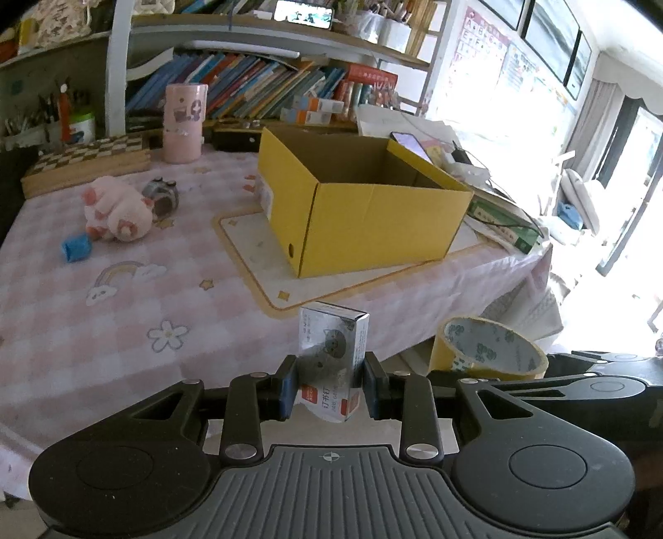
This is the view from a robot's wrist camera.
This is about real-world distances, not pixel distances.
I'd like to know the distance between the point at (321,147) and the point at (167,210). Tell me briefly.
Somewhere around 26.1cm.

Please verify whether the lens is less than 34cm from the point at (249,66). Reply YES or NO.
NO.

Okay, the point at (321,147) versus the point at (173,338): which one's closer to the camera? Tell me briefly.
I'd say the point at (173,338).

